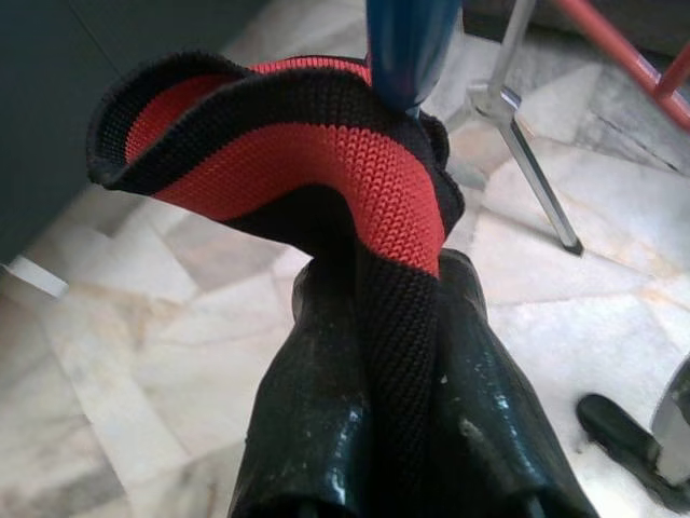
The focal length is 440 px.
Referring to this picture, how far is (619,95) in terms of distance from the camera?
953 millimetres

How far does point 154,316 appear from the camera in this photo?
0.884 m

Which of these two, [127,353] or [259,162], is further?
[127,353]

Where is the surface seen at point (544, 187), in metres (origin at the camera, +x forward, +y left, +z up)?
(0.697, -0.318, 0.112)

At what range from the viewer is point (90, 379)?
33.46 inches

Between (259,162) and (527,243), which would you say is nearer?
(259,162)

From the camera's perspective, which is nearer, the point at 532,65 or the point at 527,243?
the point at 527,243

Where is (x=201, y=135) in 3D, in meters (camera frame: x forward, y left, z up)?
(0.061, 0.020, 0.017)

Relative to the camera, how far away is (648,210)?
818 millimetres

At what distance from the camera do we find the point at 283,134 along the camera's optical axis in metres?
0.062

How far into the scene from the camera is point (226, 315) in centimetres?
86.1

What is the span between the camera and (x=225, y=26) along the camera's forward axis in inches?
35.04

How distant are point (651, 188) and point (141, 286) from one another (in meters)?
1.047

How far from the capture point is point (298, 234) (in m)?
0.082

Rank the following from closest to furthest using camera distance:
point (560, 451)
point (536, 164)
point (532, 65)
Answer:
point (560, 451) → point (536, 164) → point (532, 65)

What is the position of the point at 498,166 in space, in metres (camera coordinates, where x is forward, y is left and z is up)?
(0.912, -0.318, 0.189)

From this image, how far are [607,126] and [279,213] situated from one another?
1049 mm

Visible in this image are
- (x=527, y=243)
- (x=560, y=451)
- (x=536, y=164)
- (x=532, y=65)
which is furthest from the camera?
(x=532, y=65)

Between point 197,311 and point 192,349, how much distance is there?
77 mm

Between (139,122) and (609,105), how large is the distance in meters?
1.107

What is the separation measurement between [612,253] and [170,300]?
86.0 cm

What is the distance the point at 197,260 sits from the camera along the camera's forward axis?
0.929m

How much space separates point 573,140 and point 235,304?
0.780 m
